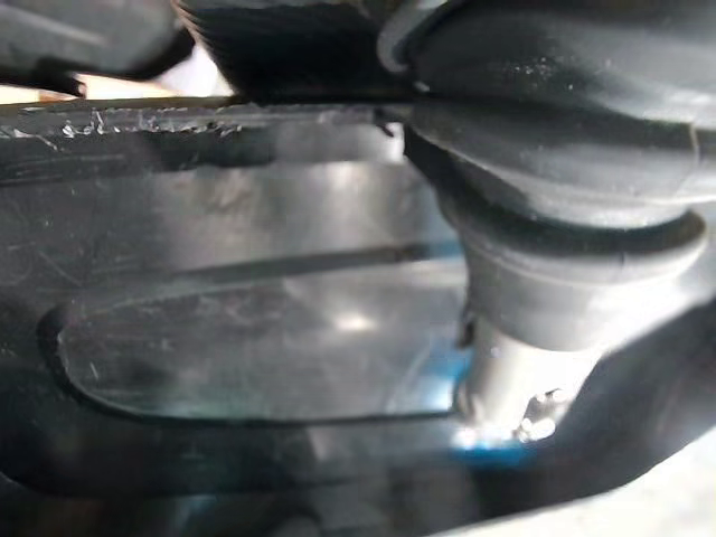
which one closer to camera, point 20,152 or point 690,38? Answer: point 690,38
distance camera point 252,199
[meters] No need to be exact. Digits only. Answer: 0.12
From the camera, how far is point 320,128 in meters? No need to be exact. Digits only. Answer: 0.09
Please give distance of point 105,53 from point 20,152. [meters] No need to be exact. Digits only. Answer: 0.35
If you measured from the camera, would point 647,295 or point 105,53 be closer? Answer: point 647,295
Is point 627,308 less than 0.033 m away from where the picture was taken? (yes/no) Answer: no
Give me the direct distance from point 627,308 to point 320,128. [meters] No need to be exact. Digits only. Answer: 0.08
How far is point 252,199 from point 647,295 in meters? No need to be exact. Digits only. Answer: 0.11
